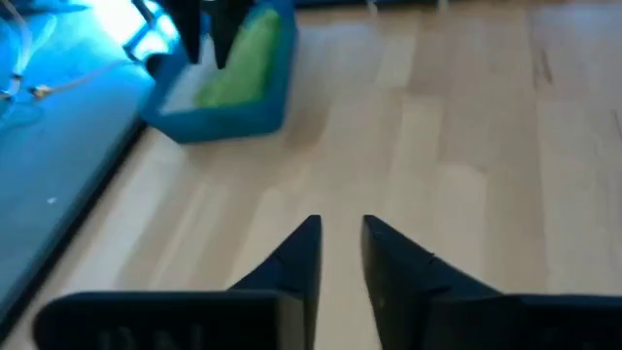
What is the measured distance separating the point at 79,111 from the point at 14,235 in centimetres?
99.3

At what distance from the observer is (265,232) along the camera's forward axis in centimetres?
34.1

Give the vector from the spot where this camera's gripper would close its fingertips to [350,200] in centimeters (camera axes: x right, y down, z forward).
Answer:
(2.9, 0.5, 22.7)

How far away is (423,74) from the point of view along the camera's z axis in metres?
0.408

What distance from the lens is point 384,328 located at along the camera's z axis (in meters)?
0.081

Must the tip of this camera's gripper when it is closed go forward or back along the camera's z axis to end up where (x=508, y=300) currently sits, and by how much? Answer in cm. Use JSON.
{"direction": "back", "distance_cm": 7.3}

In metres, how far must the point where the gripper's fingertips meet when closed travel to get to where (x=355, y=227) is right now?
0.213

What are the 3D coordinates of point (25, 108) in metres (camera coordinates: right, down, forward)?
(-2.357, -0.571, 2.546)

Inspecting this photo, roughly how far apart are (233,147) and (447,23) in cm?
35.1

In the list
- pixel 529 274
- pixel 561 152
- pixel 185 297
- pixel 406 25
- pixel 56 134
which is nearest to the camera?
pixel 185 297

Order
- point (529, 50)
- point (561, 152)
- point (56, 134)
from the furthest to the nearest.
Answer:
point (56, 134), point (529, 50), point (561, 152)

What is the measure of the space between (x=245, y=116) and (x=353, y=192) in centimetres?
16.6

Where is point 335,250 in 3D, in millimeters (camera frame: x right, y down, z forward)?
(22, 71, 311)

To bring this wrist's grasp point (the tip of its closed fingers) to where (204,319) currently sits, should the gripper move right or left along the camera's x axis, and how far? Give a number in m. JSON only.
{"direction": "left", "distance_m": 0.022}

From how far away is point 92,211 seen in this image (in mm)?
427

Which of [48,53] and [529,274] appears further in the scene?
[48,53]

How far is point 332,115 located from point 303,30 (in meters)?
0.213

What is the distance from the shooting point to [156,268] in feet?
1.152

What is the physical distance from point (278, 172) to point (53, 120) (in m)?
2.770

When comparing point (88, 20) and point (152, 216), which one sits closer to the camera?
point (152, 216)

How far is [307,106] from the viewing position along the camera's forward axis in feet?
1.411

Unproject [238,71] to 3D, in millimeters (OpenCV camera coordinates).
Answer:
(-100, -142, 417)

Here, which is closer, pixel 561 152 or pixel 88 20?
pixel 561 152

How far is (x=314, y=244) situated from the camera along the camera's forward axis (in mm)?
82

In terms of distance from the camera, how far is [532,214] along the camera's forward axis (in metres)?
0.282

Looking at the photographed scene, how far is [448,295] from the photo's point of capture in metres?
0.056

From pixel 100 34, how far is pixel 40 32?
41.36 inches
